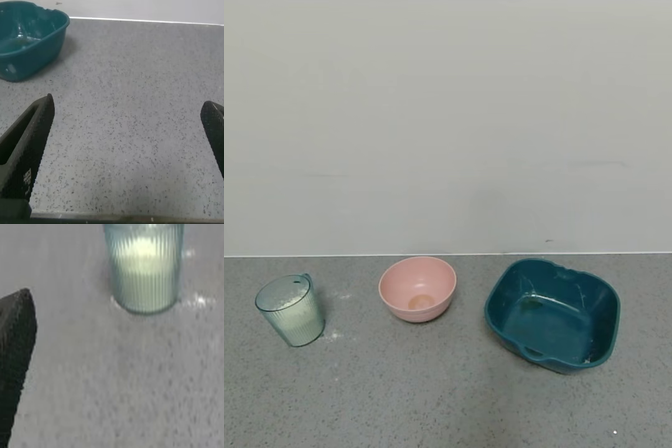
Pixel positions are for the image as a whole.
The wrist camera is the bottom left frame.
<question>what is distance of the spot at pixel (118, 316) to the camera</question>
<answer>The depth is 50.5cm.</answer>
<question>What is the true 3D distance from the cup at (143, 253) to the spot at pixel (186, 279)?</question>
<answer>The distance is about 11.3cm.</answer>
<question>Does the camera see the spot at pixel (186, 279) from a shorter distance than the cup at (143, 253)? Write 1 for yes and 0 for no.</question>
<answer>0</answer>
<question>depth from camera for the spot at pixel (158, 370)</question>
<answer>Looks like 43.8cm.</answer>
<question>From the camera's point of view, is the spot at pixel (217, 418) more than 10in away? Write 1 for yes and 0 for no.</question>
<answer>1</answer>
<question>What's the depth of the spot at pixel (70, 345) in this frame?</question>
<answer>About 47.8cm from the camera.</answer>
